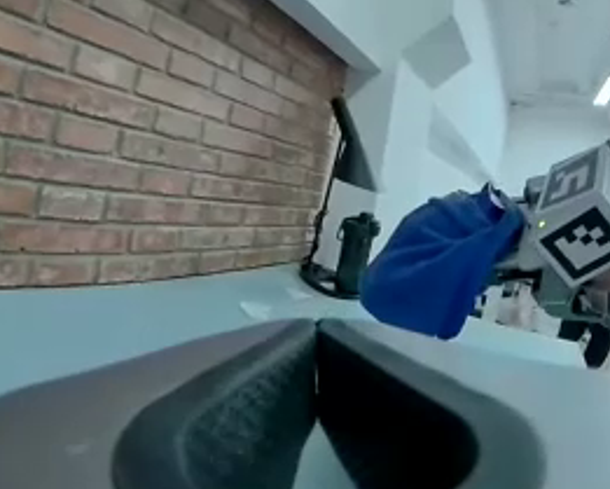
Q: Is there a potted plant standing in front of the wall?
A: No, there is no potted plant in view.
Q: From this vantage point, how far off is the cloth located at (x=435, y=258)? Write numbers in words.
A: Three hundred twelve millimetres.
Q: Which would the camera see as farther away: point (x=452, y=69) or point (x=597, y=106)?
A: Point (x=597, y=106).
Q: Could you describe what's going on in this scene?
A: A dark gripper is in the foreground over a pale surface, with a brick wall on the left and a white room beyond. On the right, a device carrying black-and-white square markers is next to a bunched piece of blue fabric. A dark upright object with a round base stands near the wall.
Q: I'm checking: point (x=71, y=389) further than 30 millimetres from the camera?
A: Yes.
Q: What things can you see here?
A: I can see a brick wall, a pale tabletop, a blue cloth, a device with black-and-white markers, a dark upright object on a round base, a dark container-like object, and the dark gripper in front.
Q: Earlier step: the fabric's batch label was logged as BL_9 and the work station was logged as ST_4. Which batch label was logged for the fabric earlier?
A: The fabric's batch label was logged as BL_9.
